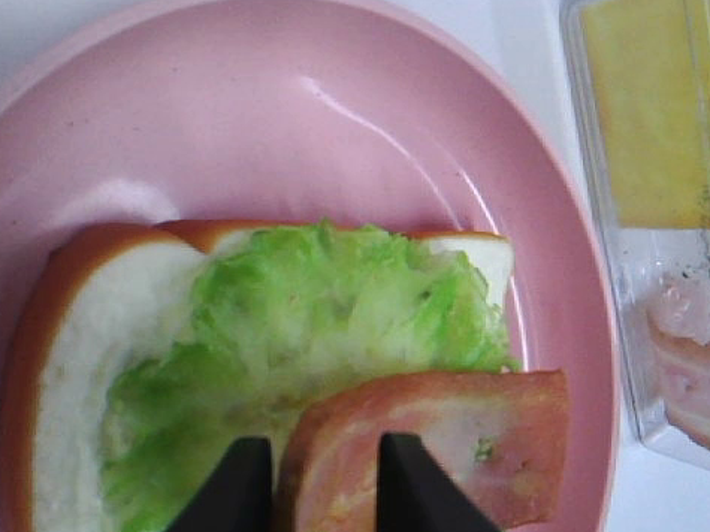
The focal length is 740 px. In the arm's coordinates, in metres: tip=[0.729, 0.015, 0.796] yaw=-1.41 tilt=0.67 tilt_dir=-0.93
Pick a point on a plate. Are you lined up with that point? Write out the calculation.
Plate: pixel (256, 99)
Where the gripper would land if lowered straight down: (310, 483)
Gap right in the picture ~ 0.022 m, ignoring height (the point only appears left of the landing spot because of the viewpoint)
Gap up in the picture ~ 0.073 m
Picture right, in the arm's axes = (cos(yaw), sin(yaw)) = (cos(-1.41), sin(-1.41)) = (0.160, -0.987)
Picture up, in the arm's axes = (-sin(yaw), cos(yaw)) = (0.987, 0.160)
Move = gap right * picture right + gap up * picture up = 0.022 * (0.160, -0.987) + 0.073 * (0.987, 0.160) = (0.076, -0.010) m
Goal = tip + move = (0.729, 0.015) + (0.076, -0.010) = (0.805, 0.005) m
Distance to move = sqrt(0.076**2 + (-0.010)**2) = 0.077 m
Lined up (within 0.02 m)? 0.077 >= 0.02, so no
